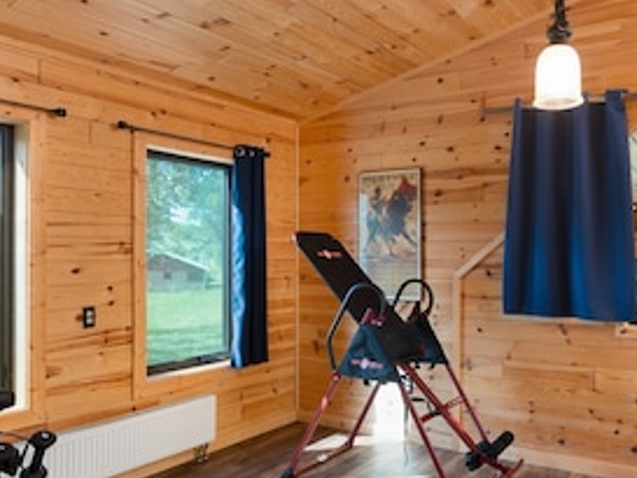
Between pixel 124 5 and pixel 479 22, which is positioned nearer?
pixel 124 5

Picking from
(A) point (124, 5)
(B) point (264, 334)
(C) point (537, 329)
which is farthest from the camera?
(B) point (264, 334)

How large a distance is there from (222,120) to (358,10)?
1.30 metres

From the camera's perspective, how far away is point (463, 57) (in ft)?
13.1

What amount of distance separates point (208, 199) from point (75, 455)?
1.85 metres

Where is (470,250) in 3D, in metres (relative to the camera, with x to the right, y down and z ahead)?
(1.07, 0.08, 3.94)

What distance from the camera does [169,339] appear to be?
4004mm

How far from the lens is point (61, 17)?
3.06 metres

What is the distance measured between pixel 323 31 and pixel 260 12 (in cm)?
44

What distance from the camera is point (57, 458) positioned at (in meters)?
3.18

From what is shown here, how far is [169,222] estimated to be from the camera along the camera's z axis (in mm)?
4035

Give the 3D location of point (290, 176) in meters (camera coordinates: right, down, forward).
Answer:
(-0.18, -0.50, 4.77)

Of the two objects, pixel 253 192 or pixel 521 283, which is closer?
pixel 521 283

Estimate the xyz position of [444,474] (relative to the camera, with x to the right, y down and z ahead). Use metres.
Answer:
(0.74, 1.34, 3.24)

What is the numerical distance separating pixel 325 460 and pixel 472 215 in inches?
74.4

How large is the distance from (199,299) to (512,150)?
2351mm

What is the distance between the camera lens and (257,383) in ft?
14.5

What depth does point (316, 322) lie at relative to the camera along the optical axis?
4.66 m

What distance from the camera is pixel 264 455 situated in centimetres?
398

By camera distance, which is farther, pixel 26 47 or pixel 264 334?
pixel 264 334

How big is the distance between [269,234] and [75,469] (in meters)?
2.04

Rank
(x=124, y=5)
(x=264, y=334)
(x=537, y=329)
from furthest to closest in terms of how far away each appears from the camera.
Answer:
(x=264, y=334) > (x=537, y=329) > (x=124, y=5)

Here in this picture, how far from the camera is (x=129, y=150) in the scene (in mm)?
3673
